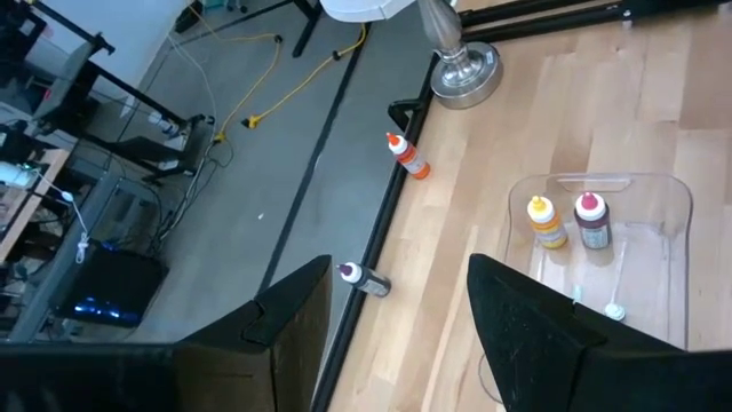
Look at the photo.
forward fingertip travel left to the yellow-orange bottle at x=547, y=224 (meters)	0.303
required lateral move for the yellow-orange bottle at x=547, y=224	right
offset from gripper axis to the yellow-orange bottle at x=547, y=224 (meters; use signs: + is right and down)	[0.196, 0.108]
